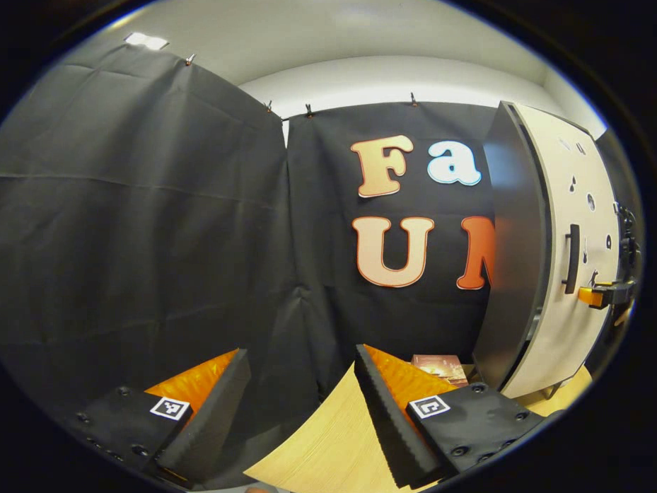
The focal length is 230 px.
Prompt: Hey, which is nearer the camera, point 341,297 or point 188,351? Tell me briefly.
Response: Point 188,351 is closest.

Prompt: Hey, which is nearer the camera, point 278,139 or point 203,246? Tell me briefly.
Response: Point 203,246 is closest.

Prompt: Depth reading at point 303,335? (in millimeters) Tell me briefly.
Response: I'd say 941 millimetres.

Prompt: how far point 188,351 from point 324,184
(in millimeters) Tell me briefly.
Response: roughly 934 millimetres

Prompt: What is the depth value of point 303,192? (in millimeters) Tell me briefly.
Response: About 1008 millimetres.

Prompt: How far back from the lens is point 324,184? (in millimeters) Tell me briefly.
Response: It's roughly 1025 millimetres from the lens.

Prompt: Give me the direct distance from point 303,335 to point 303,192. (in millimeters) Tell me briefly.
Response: I'd say 740 millimetres.

